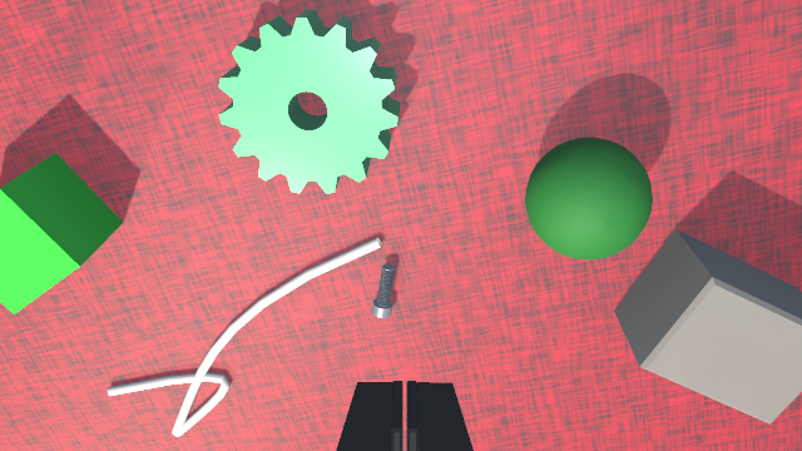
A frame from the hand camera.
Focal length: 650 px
from the fingertips, is the cube at [48, 229] under 7.3 cm away
Yes or no?

no

Which way should the end effector shift to line up with the ball at [588, 198], left or right?

right

Up or down, and how much, to bring the fingers in line with the ball at [588, 198] in the wrist camera picture? No need to be exact.

up by 3 cm

How far should the end effector advance along its axis to be level with the ball at [588, 198]? No need to be exact.

around 8 cm

